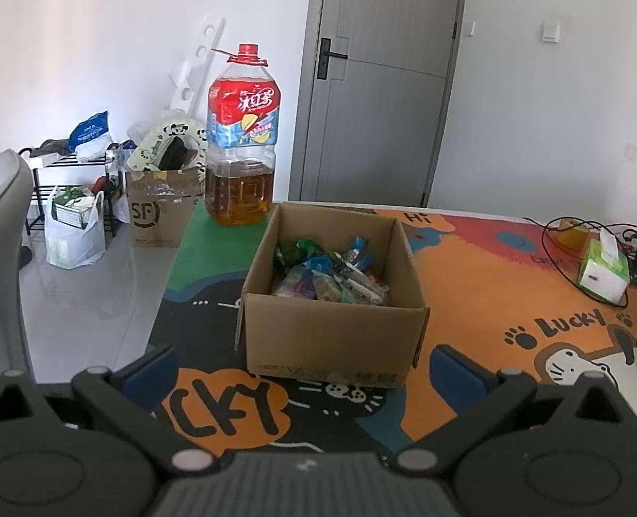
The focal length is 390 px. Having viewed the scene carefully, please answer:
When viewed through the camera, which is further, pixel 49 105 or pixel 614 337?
pixel 49 105

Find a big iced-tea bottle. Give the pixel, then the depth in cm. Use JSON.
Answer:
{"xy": [242, 140], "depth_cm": 54.5}

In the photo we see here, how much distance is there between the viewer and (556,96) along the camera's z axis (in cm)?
117.3

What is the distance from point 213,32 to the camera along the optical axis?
163.1 centimetres

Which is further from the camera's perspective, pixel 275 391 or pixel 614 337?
pixel 614 337

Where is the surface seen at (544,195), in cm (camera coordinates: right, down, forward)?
(88.9, -24.6, 130.5)

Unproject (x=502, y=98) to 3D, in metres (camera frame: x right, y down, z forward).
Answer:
(0.855, -0.737, 1.518)

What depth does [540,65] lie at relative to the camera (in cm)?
122.7

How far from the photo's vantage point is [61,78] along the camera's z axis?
5.200ft

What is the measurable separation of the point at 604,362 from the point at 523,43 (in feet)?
4.89

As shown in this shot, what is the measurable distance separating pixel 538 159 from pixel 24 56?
8.677ft

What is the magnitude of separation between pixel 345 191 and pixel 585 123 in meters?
1.43

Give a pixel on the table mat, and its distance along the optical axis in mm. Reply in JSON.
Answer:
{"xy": [491, 305], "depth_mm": 501}

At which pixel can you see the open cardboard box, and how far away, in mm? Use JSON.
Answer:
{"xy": [336, 326], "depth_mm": 305}

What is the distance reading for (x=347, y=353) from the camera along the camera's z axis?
1.051ft

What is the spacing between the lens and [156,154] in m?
1.61

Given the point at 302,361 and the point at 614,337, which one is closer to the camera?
the point at 302,361

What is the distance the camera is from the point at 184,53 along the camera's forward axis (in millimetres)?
1678

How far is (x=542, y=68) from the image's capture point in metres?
1.22

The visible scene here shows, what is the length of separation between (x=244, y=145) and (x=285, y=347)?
0.35 m
